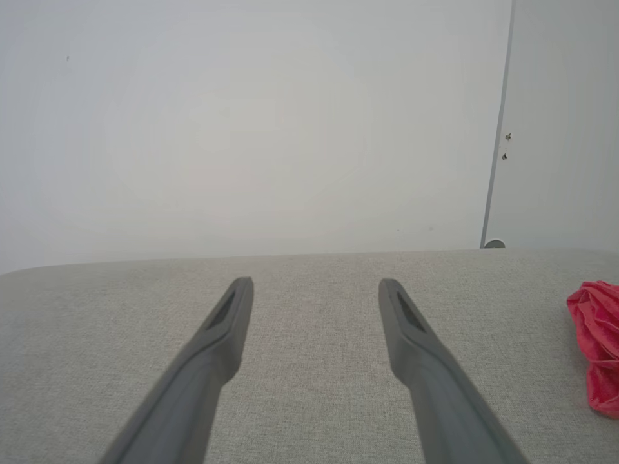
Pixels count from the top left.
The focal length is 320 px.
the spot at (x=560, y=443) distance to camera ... 19.1 cm
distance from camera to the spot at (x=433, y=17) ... 49.3 cm
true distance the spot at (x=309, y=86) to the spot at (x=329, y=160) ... 13.5 cm
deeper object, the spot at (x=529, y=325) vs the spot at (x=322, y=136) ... the spot at (x=322, y=136)
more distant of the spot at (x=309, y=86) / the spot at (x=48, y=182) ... the spot at (x=48, y=182)
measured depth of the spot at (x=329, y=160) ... 61.0 cm
